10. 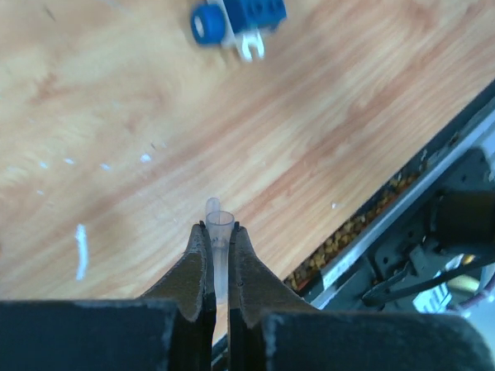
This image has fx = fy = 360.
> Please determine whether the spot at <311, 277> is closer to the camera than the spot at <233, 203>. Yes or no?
no
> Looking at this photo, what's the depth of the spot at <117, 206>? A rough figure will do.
Roughly 22 centimeters.
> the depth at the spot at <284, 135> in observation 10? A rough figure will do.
That's 29 centimeters.
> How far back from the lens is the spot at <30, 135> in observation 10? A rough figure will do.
The camera is 20 centimeters from the spot at <30, 135> in observation 10.
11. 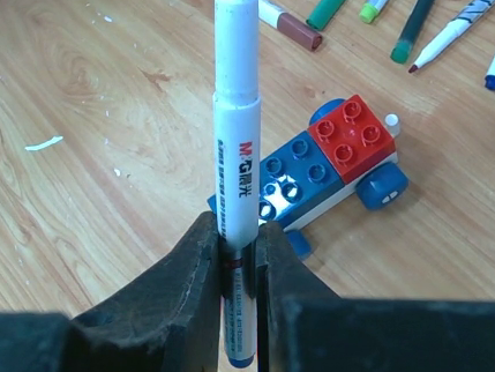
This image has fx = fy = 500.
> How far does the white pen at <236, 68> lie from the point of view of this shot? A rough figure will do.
Around 9 centimeters.
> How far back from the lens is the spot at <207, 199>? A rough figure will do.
It's 31 centimeters away.
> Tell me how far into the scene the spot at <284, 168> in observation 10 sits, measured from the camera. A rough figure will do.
Close to 29 centimeters.
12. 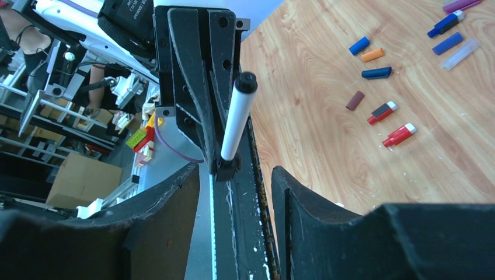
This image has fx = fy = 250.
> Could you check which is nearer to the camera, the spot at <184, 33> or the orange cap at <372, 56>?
The spot at <184, 33>.
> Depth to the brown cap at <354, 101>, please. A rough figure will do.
The brown cap at <354, 101> sits about 38 centimeters away.
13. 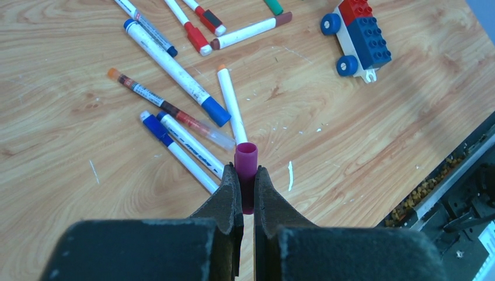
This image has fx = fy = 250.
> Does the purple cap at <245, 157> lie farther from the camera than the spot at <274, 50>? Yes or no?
no
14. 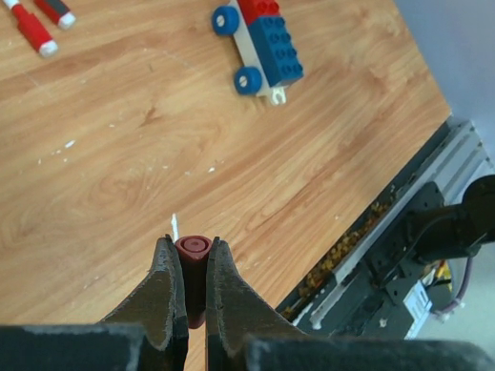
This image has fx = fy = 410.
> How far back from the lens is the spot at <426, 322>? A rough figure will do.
It's roughly 52 centimeters from the lens.
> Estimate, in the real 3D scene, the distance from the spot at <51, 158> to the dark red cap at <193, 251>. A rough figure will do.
My estimate is 20 centimeters.
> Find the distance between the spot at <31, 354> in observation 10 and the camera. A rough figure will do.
About 3 centimeters from the camera.
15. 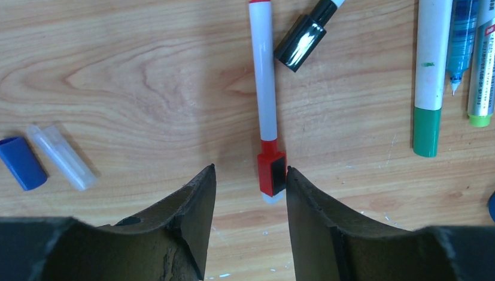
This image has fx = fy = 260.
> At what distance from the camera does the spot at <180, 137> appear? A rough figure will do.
15 centimeters, roughly.
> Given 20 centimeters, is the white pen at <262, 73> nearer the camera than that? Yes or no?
yes
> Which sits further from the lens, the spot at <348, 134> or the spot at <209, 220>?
Looks like the spot at <348, 134>.
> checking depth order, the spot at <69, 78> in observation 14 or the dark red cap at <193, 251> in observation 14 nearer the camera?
The closer one is the dark red cap at <193, 251> in observation 14.
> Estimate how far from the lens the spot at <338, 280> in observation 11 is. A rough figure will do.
28 centimeters or so.
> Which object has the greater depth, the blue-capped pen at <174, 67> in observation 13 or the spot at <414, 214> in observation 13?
The spot at <414, 214> in observation 13, it's more distant.
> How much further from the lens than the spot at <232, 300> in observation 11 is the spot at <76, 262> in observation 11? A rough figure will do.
The spot at <76, 262> in observation 11 is 21 centimeters farther back.
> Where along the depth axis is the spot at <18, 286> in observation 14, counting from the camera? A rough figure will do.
About 25 centimeters from the camera.
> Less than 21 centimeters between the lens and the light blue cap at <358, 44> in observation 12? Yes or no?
no
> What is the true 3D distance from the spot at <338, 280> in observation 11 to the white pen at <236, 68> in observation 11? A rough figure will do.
Straight line: 20 centimeters.
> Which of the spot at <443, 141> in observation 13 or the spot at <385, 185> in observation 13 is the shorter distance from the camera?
Closer: the spot at <385, 185> in observation 13
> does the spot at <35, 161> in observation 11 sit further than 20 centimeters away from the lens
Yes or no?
yes
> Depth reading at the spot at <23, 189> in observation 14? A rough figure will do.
Approximately 26 centimeters.
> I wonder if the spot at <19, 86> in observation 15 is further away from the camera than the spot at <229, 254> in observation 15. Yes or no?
no
